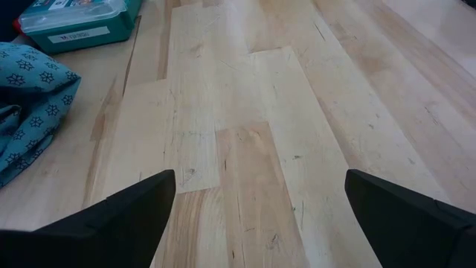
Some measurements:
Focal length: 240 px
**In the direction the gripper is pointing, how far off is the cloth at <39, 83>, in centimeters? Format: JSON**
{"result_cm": 9.7}

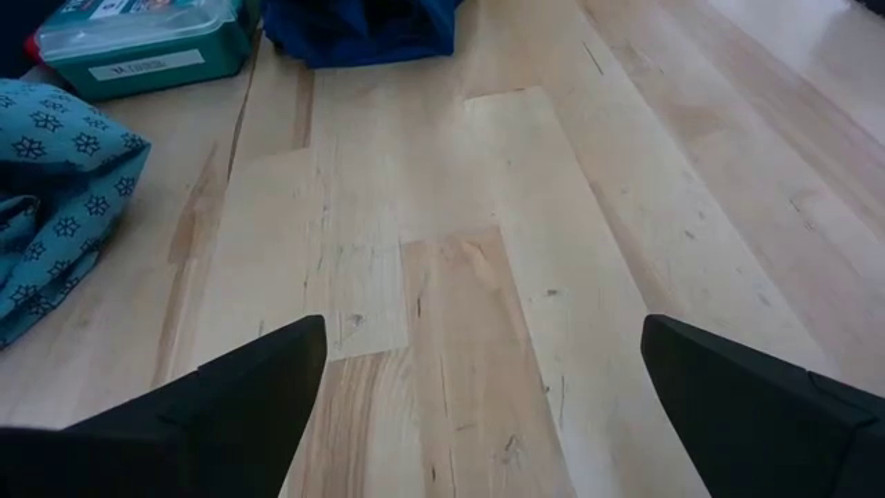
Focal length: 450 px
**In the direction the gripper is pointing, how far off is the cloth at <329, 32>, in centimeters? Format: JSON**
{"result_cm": 21.2}

